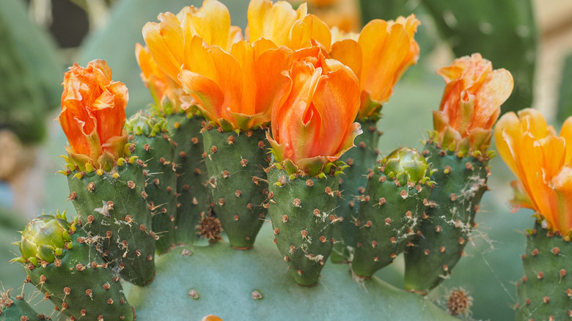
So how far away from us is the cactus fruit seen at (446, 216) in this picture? 34.2 centimetres.
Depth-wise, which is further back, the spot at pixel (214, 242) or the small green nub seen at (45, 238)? The spot at pixel (214, 242).
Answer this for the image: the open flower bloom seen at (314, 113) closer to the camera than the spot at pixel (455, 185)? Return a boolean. True
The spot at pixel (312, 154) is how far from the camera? 29.7 centimetres.
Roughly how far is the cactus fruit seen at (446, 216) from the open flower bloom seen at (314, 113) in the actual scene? 8.7 centimetres.
